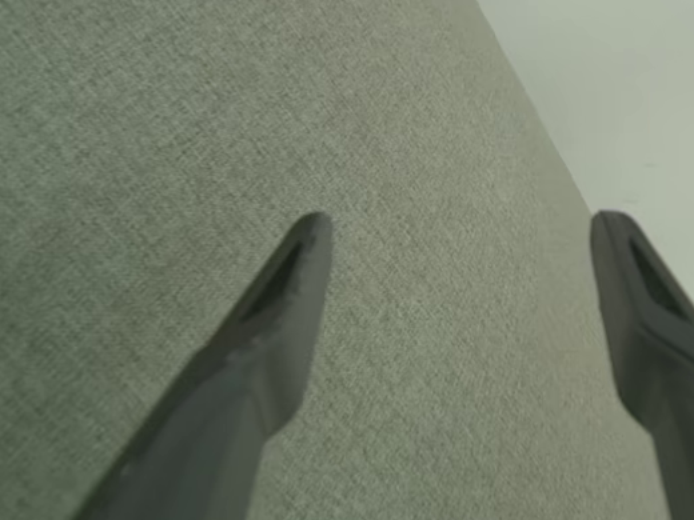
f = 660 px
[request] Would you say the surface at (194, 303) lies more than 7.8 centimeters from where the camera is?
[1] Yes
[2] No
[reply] 1
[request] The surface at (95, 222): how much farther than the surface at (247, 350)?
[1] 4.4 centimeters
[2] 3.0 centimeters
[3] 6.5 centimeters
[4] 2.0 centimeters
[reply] 3
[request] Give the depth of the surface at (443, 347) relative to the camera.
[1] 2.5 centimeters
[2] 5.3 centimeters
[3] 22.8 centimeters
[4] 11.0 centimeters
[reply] 3
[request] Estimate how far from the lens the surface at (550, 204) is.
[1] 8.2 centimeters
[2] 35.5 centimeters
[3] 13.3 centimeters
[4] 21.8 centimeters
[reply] 2
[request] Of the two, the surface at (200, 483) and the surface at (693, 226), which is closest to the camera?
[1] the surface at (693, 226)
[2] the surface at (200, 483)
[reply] 2
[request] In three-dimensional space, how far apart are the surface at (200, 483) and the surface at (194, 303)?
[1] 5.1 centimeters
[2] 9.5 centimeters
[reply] 2
